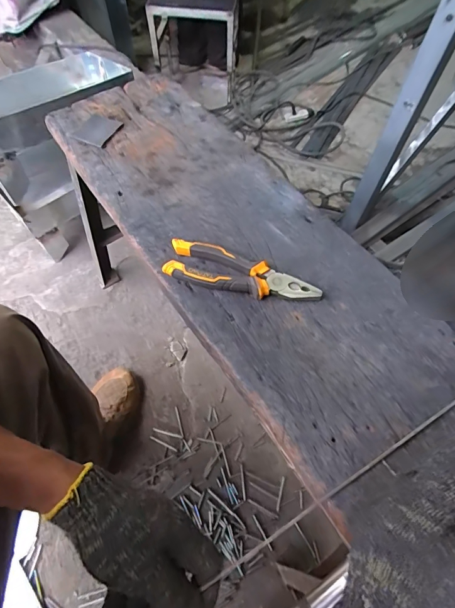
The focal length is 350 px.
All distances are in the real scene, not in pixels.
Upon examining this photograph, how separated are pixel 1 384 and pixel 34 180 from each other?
80.8 centimetres

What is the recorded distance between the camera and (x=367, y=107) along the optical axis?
5.702ft

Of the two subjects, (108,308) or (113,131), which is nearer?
(113,131)

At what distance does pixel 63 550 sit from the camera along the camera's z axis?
0.656 metres

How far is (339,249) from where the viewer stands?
46.8 cm

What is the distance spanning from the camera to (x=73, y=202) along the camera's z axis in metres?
0.846

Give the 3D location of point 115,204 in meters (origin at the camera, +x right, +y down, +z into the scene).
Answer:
(-0.163, -0.144, 0.513)

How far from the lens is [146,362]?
82.1cm

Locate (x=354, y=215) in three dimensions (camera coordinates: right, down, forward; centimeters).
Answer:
(38.9, -27.0, 107.6)

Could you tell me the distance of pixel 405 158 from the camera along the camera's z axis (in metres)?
1.051

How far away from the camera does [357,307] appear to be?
42.3 cm

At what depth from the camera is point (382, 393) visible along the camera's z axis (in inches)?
14.94

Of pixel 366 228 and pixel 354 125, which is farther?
pixel 354 125

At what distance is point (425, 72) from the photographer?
0.721 metres

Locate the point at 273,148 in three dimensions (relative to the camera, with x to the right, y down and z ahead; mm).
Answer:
(206, -702, 1595)

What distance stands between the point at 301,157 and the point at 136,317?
1134 millimetres

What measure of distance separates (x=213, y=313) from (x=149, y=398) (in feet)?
1.434

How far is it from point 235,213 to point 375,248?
2.429 feet

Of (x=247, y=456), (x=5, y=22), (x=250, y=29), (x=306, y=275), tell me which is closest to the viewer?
(x=306, y=275)

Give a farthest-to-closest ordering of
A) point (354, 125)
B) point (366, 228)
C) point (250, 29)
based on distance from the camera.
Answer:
point (250, 29) → point (354, 125) → point (366, 228)

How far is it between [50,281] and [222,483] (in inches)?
25.65

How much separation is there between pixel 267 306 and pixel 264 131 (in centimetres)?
144.2

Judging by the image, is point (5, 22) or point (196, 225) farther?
point (5, 22)
